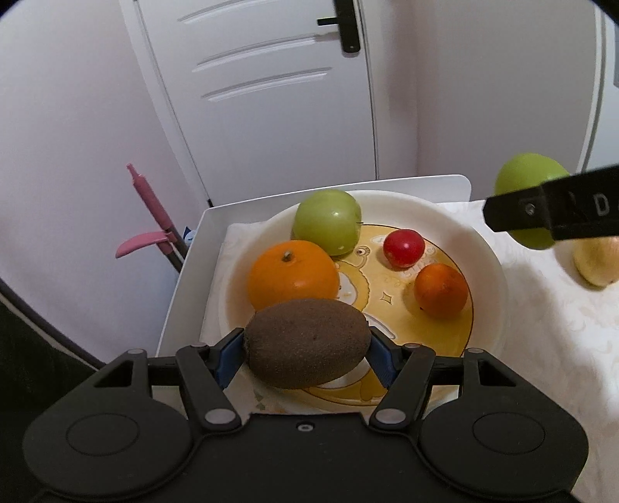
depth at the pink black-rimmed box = Not visible
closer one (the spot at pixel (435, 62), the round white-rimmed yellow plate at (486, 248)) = The round white-rimmed yellow plate at (486, 248)
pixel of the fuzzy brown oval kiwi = (308, 343)
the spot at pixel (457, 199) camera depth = 27.1 cm
